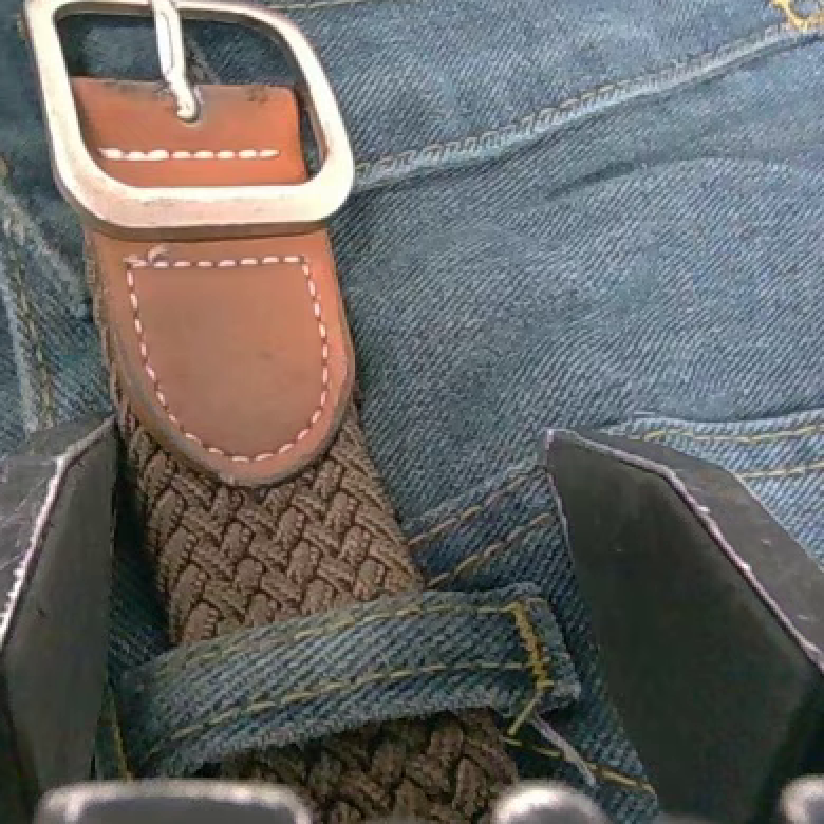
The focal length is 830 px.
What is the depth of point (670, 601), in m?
0.077
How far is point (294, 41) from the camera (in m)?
0.133
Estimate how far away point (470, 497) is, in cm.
11.2
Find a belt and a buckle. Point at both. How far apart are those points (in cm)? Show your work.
Belt: at (186, 180), depth ≈ 11.2 cm
Buckle: at (279, 208), depth ≈ 11.4 cm
Offset across the image ≈ 1.3 cm
Depth offset = 11.4 − 11.2 = 0.2 cm
Distance = √(offset across the image² + depth offset²) = √(1.3² + 0.2²) = 1.3 cm
